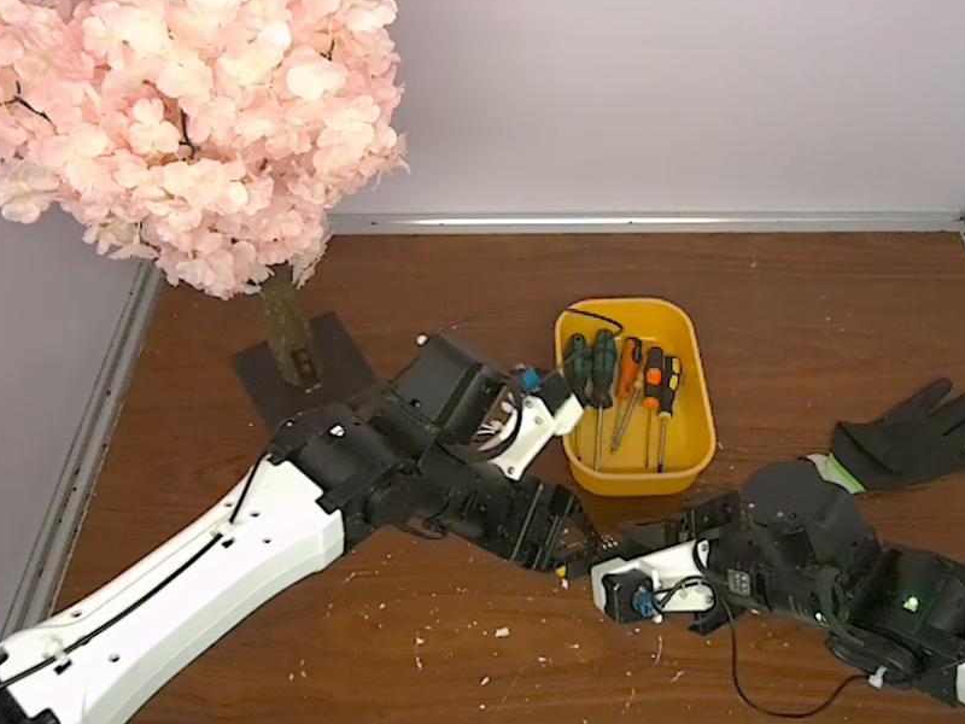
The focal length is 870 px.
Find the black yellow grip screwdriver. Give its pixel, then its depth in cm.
(672, 367), 104.1 cm
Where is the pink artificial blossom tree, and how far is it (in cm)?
(186, 66), 59.1 cm
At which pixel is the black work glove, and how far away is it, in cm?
(933, 432), 100.2 cm
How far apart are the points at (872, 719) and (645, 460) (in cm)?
33.1
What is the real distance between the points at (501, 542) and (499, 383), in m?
0.127
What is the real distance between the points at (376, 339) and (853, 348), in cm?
60.3
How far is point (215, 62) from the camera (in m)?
0.596
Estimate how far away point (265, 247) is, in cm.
80.8
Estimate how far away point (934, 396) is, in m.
1.036
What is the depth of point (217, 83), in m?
0.598
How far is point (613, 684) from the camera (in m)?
0.842
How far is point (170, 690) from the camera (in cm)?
47.3
